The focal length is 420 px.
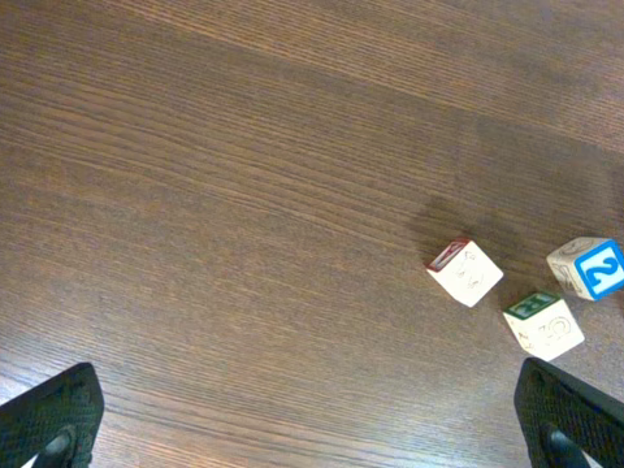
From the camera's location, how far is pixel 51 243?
29.2 centimetres

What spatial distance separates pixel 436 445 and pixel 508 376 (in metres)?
0.071

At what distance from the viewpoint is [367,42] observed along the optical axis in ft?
0.950

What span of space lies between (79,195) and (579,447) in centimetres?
30.8

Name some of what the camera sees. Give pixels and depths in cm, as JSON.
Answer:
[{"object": "green-edged cube", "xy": [544, 324], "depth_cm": 26.4}, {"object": "red-edged cube", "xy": [464, 272], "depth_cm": 26.3}, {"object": "numbered cube", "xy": [592, 268], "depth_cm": 26.3}]

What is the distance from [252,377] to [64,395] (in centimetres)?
22.4

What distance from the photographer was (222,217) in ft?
0.958

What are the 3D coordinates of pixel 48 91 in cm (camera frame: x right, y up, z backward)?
(-18.2, 9.8, -28.9)

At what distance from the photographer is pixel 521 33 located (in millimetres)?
290

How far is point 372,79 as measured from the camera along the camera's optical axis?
0.952 feet

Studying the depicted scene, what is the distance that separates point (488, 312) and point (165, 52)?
0.943 feet

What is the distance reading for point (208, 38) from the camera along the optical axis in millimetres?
289

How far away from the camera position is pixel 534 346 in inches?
10.53

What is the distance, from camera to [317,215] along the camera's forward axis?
11.51 inches

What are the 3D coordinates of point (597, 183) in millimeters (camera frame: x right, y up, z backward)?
(200, 35, -293)
